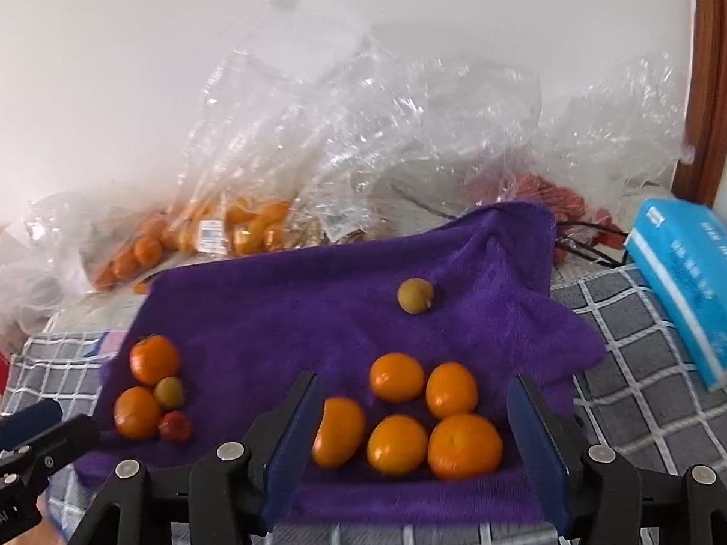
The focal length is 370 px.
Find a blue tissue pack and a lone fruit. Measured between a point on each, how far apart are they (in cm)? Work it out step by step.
Blue tissue pack: pixel (710, 291), depth ~ 19.5 cm
Lone fruit: pixel (416, 295), depth ~ 27.8 cm
Gap across the image ~ 20.2 cm
Depth gap = 27.8 - 19.5 = 8.3 cm
Total distance = sqrt(gap across the image**2 + depth gap**2) = sqrt(20.2**2 + 8.3**2) = 21.8 cm
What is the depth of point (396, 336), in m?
0.27
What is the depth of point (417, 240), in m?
0.31
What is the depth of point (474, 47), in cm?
34.8
